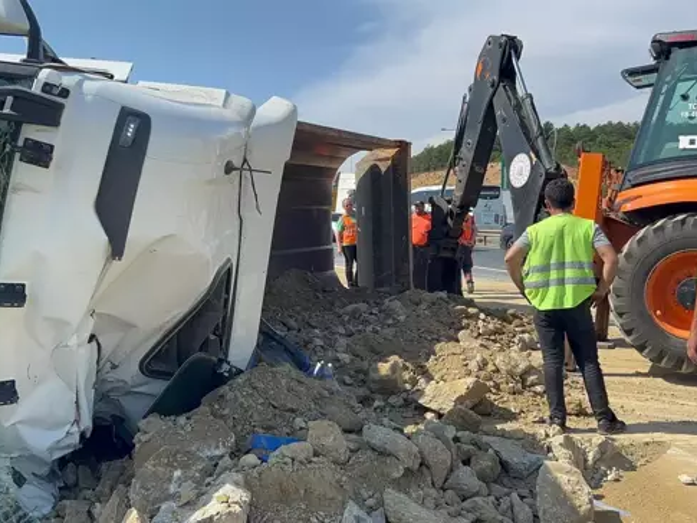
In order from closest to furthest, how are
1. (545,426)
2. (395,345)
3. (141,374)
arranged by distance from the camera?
1. (141,374)
2. (545,426)
3. (395,345)

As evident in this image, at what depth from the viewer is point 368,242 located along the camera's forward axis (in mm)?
6970

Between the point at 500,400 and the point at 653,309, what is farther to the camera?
the point at 653,309

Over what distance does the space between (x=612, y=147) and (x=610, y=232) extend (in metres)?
20.4

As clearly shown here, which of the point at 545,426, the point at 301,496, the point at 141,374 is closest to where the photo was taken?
the point at 301,496

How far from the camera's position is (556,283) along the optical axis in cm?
443

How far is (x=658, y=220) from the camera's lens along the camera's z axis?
20.5 ft

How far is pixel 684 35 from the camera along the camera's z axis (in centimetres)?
628

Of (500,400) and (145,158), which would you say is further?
(500,400)

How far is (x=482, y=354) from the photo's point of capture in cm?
519

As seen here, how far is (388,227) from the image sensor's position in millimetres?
6811

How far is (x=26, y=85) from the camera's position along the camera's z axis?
8.78 ft

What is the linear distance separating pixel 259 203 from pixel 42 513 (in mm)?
1433

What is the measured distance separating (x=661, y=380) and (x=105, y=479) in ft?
14.8

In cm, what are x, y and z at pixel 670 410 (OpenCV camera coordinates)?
(199, 92, 514)

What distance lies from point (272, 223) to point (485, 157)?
3.73 m

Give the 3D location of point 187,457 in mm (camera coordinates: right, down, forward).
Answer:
(-540, 659, 2687)

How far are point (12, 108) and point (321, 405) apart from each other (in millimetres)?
1659

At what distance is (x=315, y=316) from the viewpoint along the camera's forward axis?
562 cm

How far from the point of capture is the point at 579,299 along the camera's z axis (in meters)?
4.40

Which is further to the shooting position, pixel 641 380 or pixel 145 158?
pixel 641 380

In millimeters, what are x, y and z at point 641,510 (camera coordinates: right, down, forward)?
(1203, 1025, 3395)

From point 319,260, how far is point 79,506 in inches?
154
